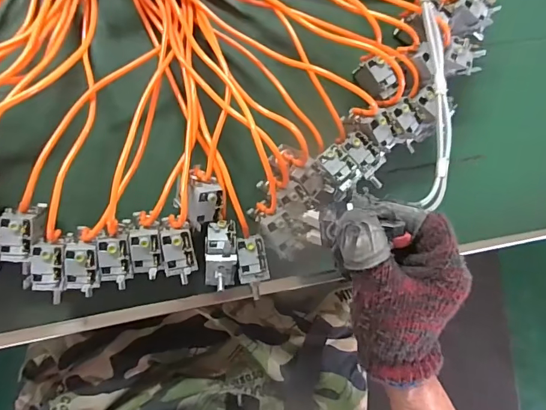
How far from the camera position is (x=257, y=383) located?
46.5cm

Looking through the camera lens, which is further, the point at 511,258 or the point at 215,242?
the point at 511,258

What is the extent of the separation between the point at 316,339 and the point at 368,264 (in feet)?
0.65

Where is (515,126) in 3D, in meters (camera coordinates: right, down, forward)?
(0.448, -0.145, 0.787)

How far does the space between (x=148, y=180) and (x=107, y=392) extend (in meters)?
0.22

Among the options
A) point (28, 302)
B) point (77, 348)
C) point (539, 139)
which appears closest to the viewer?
point (28, 302)

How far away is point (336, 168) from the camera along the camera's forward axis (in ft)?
1.20

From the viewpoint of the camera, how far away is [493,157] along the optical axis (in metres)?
0.83

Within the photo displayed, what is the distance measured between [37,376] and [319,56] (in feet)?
1.49

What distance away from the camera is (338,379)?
46.1 centimetres

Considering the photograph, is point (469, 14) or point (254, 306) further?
point (254, 306)

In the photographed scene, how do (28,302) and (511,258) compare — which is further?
(511,258)

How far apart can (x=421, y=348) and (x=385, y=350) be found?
0.03m

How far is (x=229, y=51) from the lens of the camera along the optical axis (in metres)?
0.40

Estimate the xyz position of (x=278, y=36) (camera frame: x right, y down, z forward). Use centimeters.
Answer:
(0.5, -16.1, 40.9)

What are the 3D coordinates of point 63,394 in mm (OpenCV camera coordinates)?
(-210, 190, 427)

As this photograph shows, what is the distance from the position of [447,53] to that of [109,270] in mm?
345

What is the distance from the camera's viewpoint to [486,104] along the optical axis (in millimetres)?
803

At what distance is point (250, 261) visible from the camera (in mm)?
353

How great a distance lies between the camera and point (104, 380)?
0.42 m

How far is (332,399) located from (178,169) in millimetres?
292

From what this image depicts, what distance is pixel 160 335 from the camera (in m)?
0.44

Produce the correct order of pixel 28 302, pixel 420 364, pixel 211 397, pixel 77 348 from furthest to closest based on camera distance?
pixel 77 348 → pixel 211 397 → pixel 28 302 → pixel 420 364
